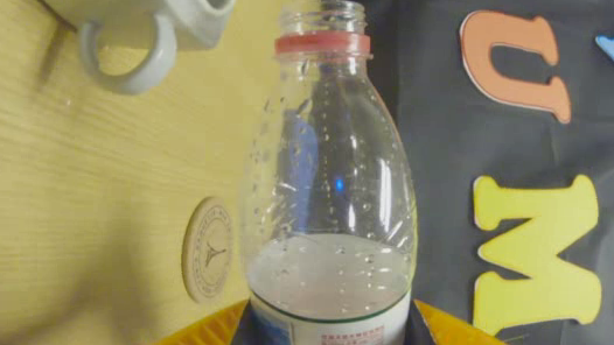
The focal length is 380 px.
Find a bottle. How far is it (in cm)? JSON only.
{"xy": [328, 192], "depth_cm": 10.3}
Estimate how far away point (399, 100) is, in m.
0.749
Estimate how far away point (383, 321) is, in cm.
10.7
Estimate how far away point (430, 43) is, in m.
0.821
